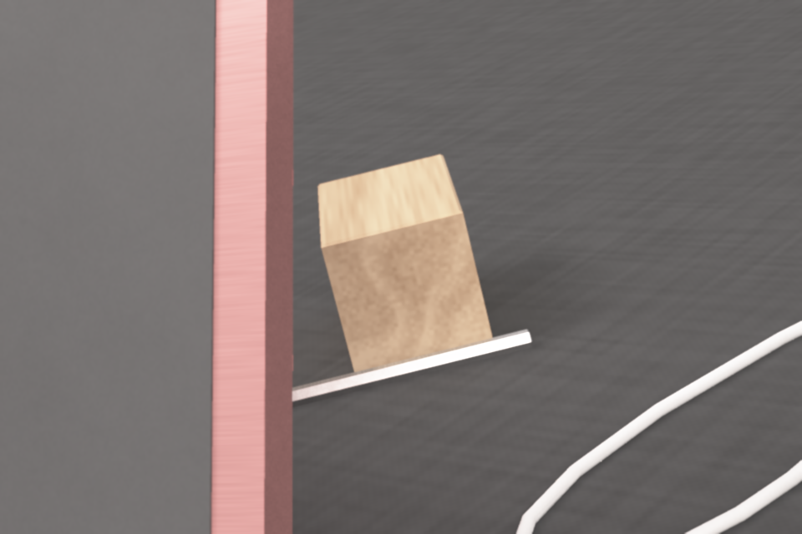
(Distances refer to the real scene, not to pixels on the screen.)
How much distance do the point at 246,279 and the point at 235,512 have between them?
0.113 ft

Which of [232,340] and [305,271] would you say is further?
[305,271]

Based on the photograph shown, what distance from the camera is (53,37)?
273 millimetres

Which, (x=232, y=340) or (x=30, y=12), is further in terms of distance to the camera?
(x=30, y=12)

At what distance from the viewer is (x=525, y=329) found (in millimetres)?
480

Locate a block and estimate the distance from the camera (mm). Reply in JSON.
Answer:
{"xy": [400, 263], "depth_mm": 461}

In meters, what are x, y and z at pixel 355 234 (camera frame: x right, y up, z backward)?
(-0.012, 0.009, -0.460)

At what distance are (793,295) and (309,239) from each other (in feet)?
0.69

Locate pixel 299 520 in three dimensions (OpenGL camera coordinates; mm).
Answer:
(-24, -60, -399)

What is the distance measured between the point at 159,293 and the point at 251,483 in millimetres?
33

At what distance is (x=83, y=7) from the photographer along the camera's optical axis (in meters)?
0.27

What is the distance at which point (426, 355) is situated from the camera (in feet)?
1.53

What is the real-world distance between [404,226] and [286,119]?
20.0cm

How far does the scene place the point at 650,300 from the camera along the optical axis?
477mm

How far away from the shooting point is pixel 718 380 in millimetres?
413

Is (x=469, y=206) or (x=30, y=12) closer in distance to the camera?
(x=30, y=12)

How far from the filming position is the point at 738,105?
0.65 m

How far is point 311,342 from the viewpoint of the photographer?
1.676ft
